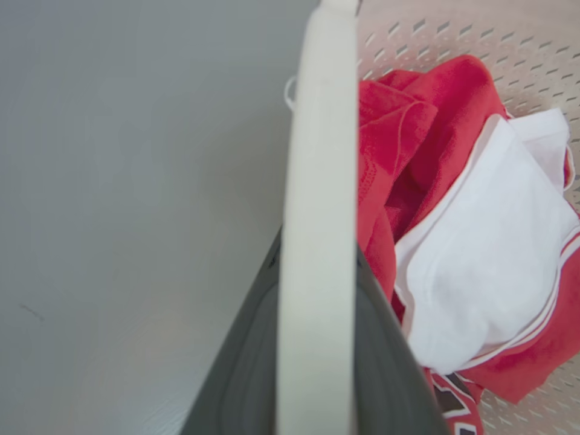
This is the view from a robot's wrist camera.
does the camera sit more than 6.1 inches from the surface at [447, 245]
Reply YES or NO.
NO

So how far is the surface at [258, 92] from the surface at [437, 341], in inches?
A string stretched from the surface at [258, 92] to the surface at [437, 341] would measure 7 inches.

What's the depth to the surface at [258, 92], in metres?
Seen from the camera, the surface at [258, 92] lies at a depth of 0.20 metres.

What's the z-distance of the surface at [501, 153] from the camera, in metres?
Along the camera's viewing axis, the surface at [501, 153] is 0.12 metres out.

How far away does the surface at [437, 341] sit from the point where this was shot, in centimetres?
The surface at [437, 341] has a depth from the camera of 12 centimetres.

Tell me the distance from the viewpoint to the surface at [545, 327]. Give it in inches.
The range from the camera to the surface at [545, 327] is 6 inches.

